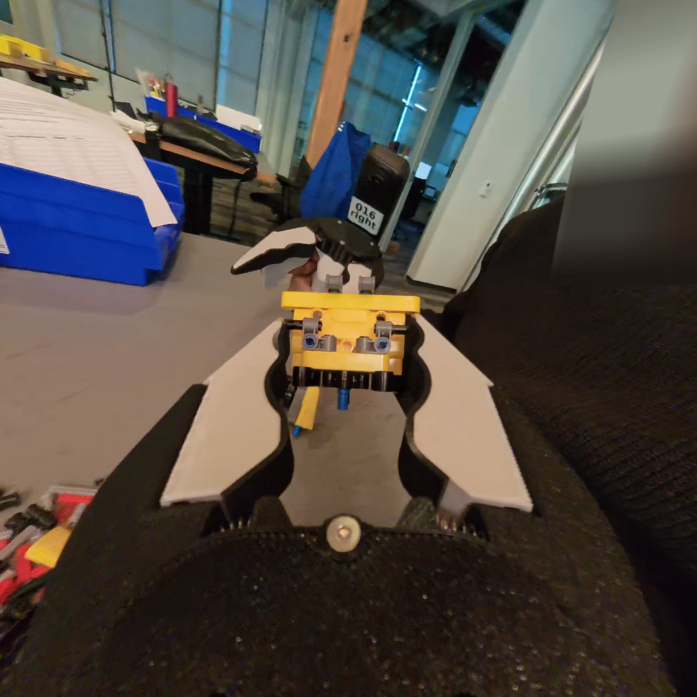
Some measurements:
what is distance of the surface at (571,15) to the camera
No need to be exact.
2.10m.
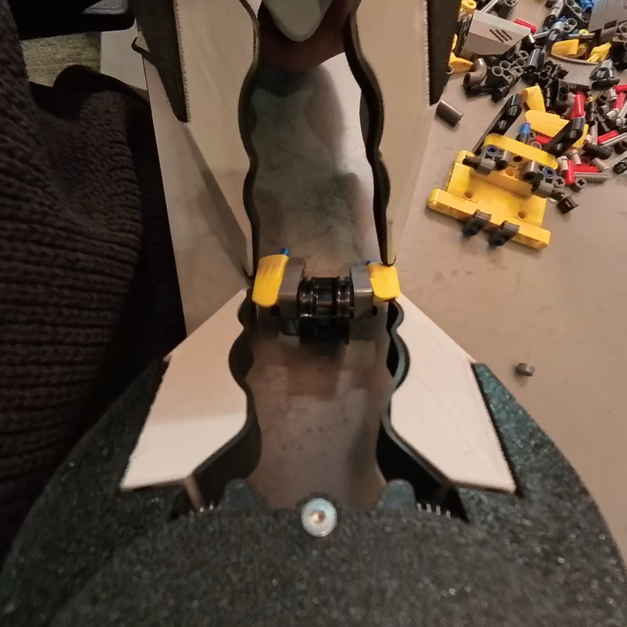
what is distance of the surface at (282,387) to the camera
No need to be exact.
0.15m.
